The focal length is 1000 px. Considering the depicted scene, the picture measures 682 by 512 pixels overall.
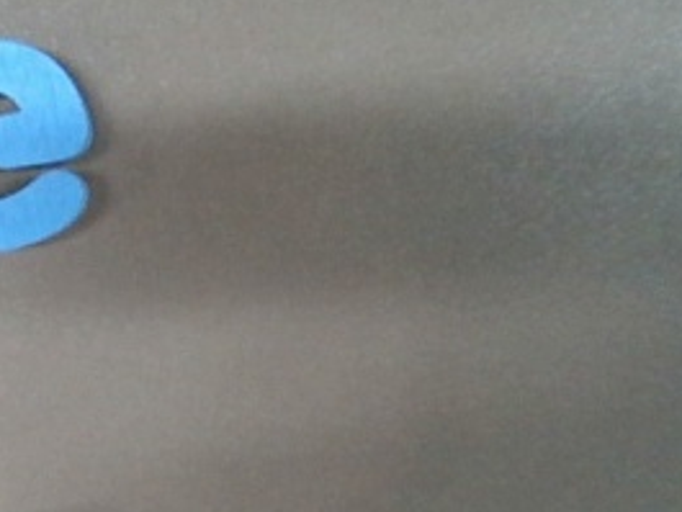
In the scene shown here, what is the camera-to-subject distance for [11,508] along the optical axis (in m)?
0.15

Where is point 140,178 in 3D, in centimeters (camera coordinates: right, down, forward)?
(-3.2, -1.2, 15.5)

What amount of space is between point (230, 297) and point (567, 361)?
56 mm

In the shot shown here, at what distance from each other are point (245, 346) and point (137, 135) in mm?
38

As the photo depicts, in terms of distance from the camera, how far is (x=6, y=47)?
143 mm

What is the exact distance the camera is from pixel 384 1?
0.527 ft

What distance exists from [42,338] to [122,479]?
27mm

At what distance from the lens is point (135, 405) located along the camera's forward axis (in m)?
0.16

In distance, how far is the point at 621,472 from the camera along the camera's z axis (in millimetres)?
173

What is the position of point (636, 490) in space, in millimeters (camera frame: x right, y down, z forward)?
(48, 39, 174)

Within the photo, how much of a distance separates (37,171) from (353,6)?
55mm

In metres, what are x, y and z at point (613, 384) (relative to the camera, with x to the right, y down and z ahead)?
(0.044, 0.021, 0.172)

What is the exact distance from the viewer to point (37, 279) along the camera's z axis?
153 millimetres

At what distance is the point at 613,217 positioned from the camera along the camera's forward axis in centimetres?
17.0

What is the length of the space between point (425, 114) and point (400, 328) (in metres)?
0.03

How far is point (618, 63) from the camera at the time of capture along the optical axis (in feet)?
0.55

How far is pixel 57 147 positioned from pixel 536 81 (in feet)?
0.25

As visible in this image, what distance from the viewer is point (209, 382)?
0.523 feet
